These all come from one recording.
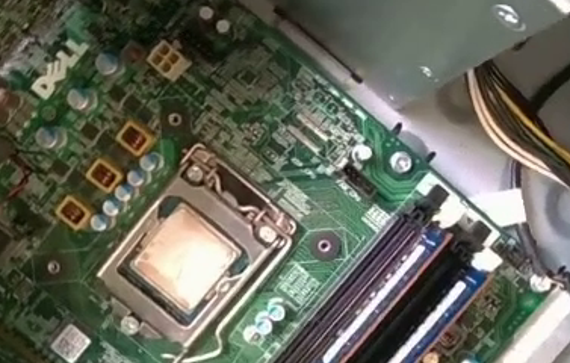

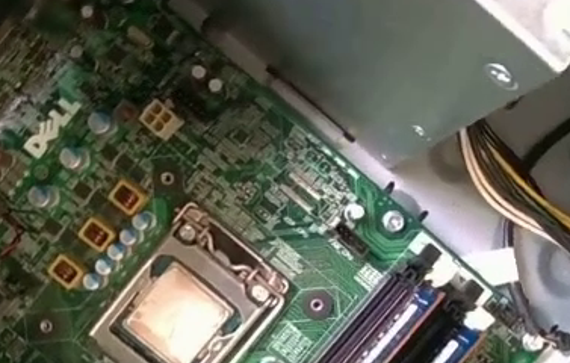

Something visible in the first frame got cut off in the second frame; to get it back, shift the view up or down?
down

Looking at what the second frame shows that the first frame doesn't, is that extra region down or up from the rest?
up

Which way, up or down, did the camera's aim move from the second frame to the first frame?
down

